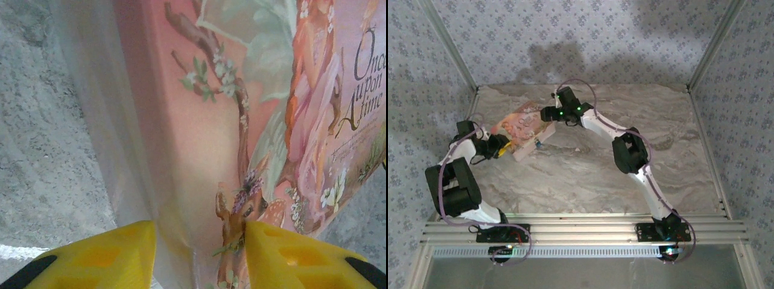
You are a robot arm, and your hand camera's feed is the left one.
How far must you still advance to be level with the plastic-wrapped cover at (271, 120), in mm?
17 mm.
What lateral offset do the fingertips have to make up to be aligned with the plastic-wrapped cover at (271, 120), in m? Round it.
Right: 0.03 m.
